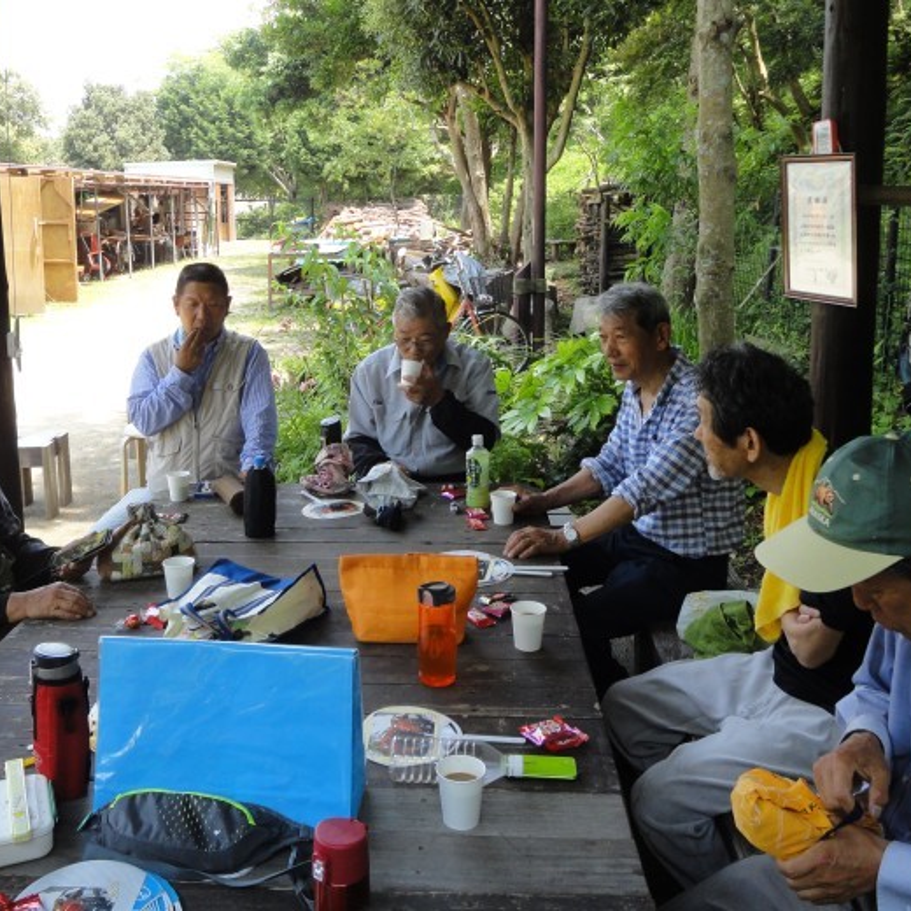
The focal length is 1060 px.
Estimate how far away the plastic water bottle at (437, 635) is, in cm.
234.4
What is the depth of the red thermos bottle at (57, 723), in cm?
188.4
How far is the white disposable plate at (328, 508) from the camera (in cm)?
393.8
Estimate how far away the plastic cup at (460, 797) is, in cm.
180.8
